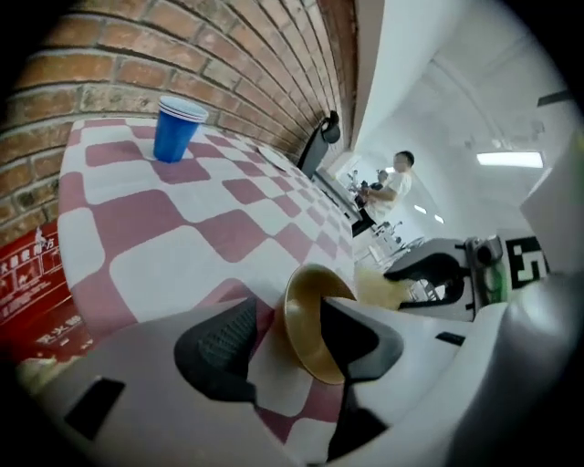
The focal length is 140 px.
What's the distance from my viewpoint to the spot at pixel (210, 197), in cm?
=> 17.9
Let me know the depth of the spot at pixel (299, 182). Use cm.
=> 54.8
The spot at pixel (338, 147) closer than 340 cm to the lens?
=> yes
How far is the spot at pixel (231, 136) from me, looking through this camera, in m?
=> 0.406
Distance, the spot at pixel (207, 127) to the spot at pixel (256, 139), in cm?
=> 27.8
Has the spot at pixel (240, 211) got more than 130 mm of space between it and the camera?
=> yes
